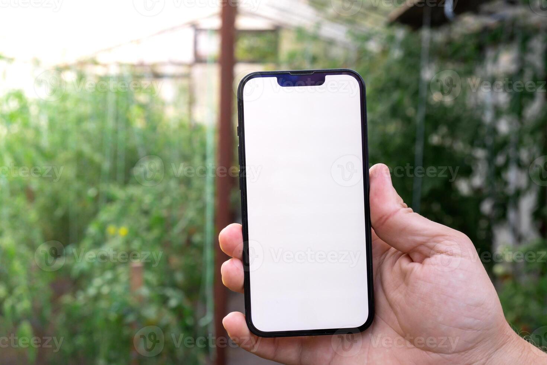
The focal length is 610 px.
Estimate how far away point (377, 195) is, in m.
0.342
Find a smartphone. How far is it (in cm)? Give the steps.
Position in the image: (305, 202)
Opposite edges: (298, 71), (309, 333)
Size in the image = sqrt((309 - 298)^2 + (333 - 71)^2) = 262 px
Real size ≈ 14.6 cm
Depth = focal length * real size / size in the image = 610 * 14.6 / 262 = 34.0 cm
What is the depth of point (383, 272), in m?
0.356
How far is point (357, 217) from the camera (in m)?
0.341
